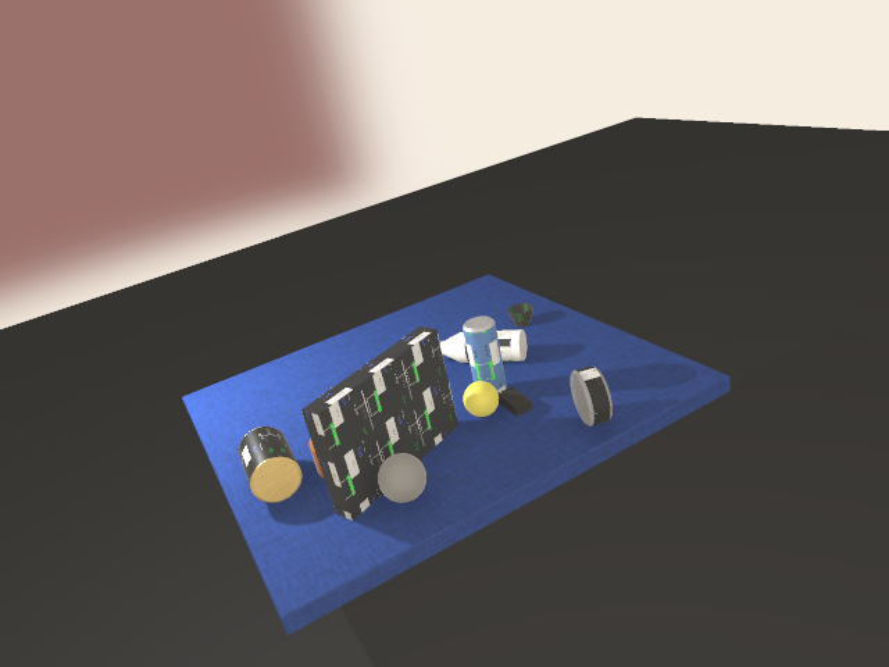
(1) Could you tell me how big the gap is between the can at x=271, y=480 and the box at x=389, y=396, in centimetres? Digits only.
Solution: 8.1
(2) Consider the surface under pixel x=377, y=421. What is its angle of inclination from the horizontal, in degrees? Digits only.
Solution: 90
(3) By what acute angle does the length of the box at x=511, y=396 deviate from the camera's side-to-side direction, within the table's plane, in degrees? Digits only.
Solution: 62
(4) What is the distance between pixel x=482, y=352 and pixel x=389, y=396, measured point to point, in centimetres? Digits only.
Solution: 20.4
